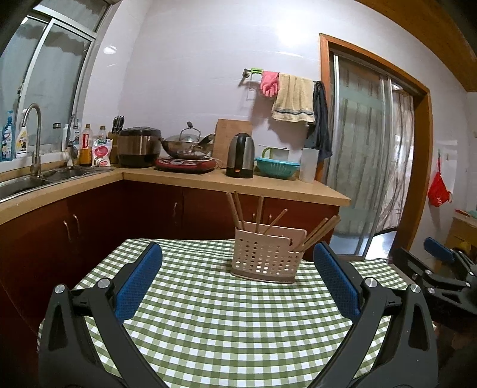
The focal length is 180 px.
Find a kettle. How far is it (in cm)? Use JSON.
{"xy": [241, 158], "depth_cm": 90.6}
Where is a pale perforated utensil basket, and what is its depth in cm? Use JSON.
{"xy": [264, 258], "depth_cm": 44.3}
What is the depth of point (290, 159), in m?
1.288
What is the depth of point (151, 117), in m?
1.285
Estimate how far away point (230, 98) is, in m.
1.226
